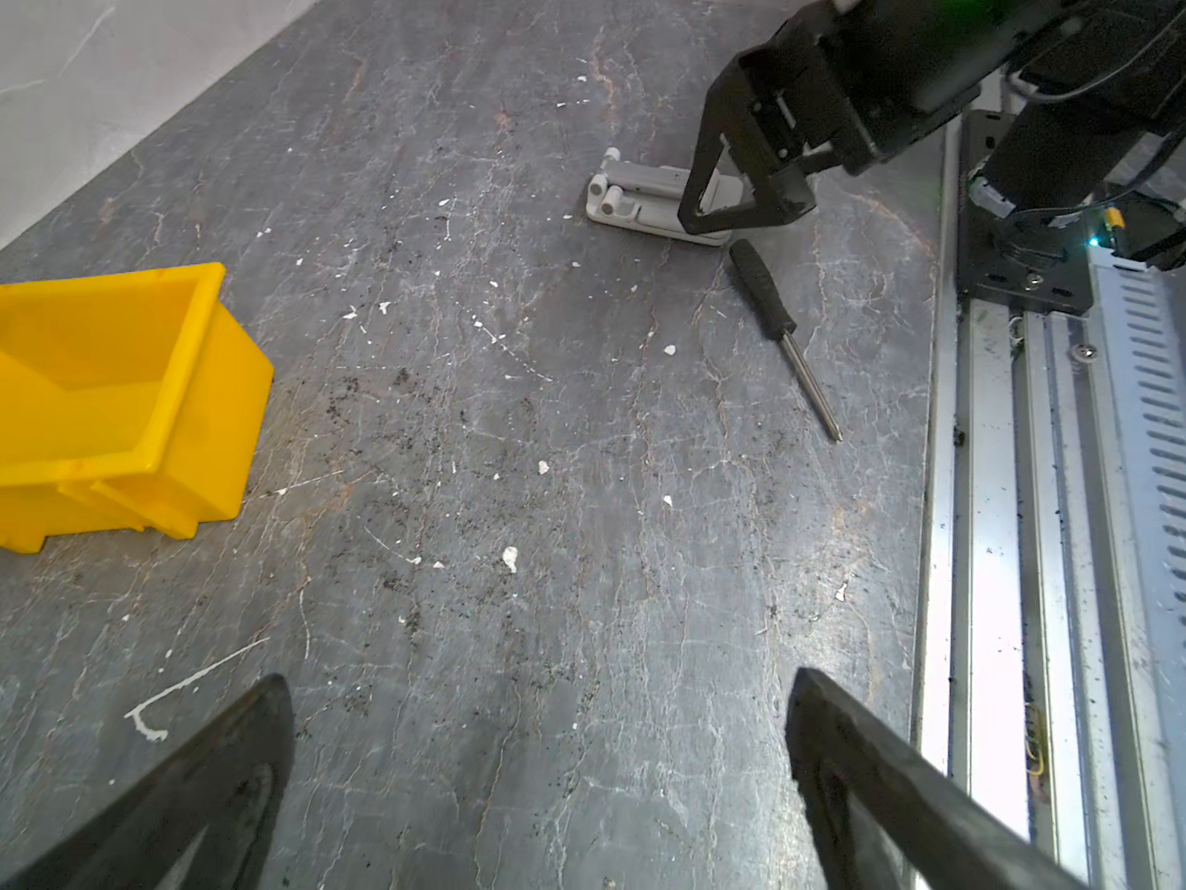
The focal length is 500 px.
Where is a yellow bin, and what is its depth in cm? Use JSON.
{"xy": [104, 424], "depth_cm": 32.3}
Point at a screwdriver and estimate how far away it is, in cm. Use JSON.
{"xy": [776, 322], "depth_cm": 31.3}
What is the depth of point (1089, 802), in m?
0.198
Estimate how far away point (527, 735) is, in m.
0.223
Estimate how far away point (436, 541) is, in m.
0.270
